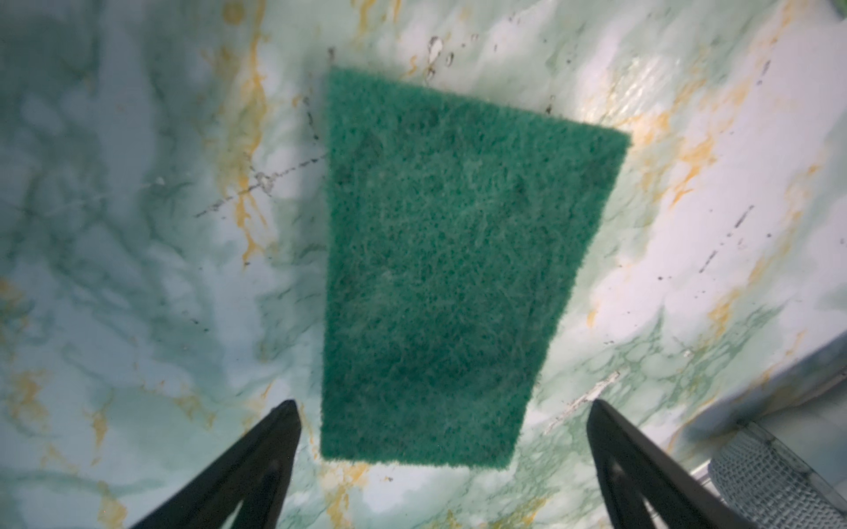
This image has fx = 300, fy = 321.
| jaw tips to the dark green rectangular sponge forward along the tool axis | 1.0 centimetres |
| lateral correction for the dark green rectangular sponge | 0.6 centimetres right |
